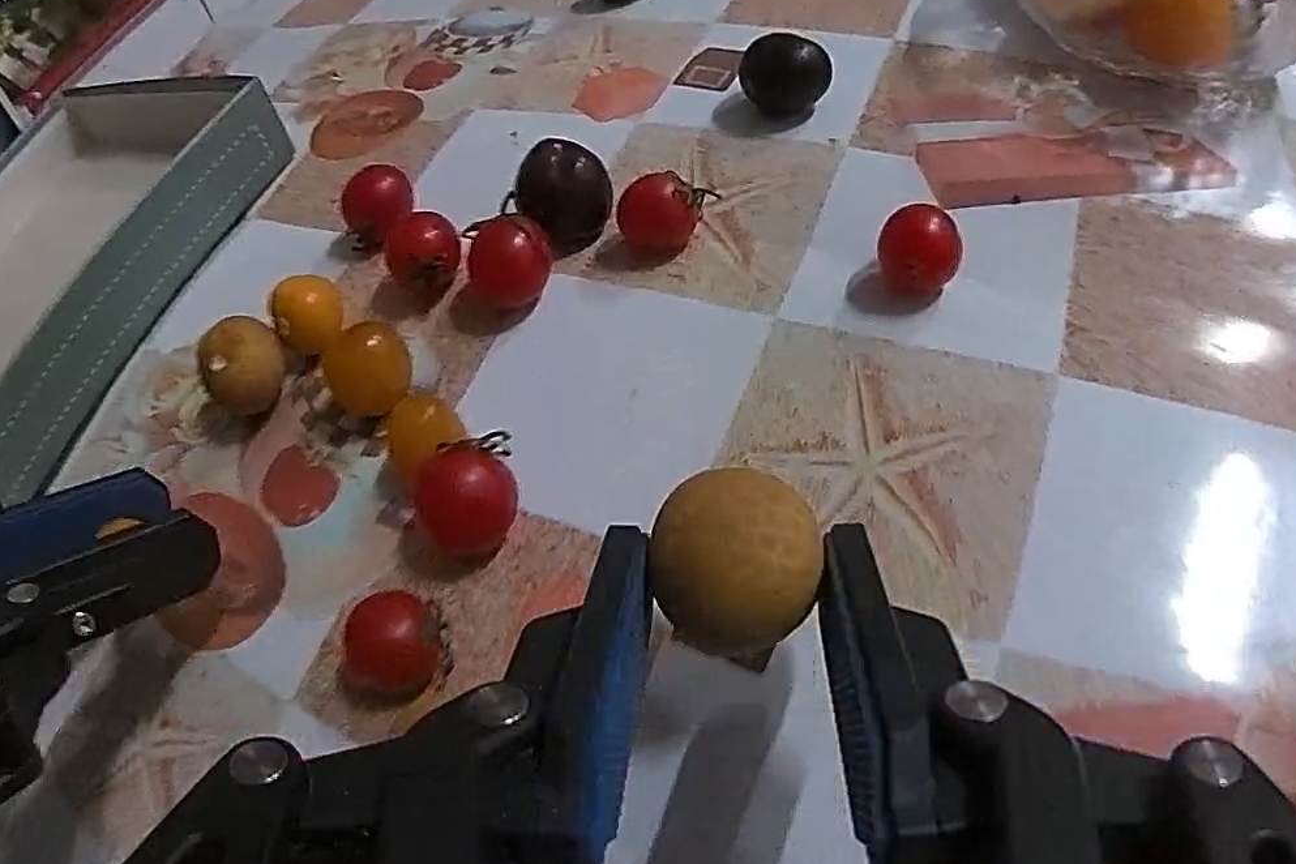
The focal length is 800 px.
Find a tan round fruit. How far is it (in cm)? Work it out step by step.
Pixel: (732, 540)
Endpoints: (735, 467), (735, 655)
Apparent size = 655 - 467 = 188 px
Physical size ~ 2.7 cm
Distance = focal length * physical size / apparent size = 800 * 2.7 / 188 = 11.5 cm
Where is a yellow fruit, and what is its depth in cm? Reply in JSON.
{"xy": [304, 304], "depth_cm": 18.8}
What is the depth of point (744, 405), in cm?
17.1
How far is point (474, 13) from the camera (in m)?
0.31
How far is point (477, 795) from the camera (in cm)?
6.2
